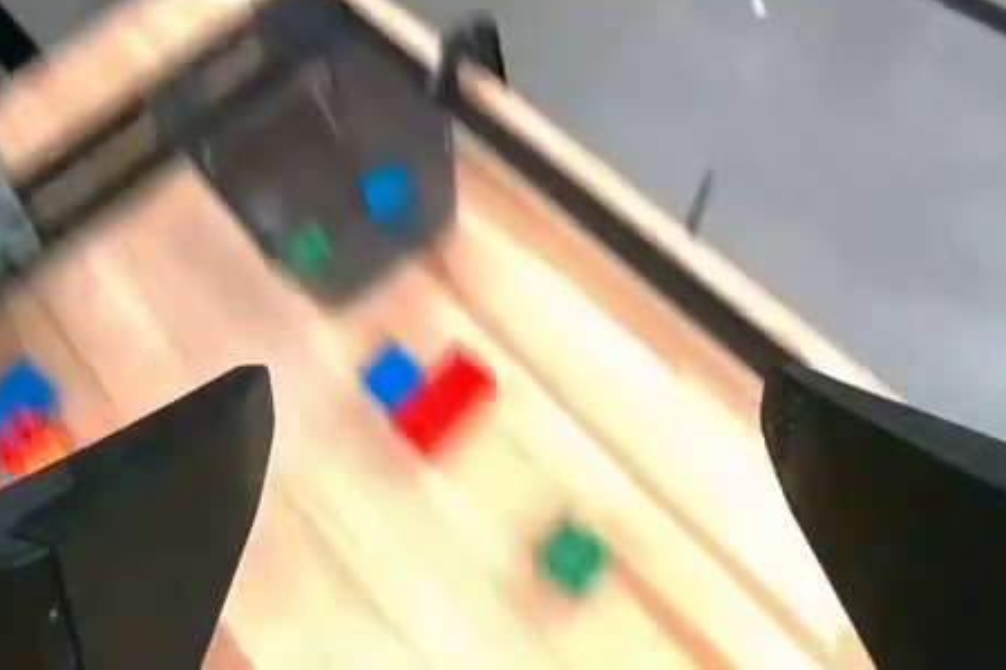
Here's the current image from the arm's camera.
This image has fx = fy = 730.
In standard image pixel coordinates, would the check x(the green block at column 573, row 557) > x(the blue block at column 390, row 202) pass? yes
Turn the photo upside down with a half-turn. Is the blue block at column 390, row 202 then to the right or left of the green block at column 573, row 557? right
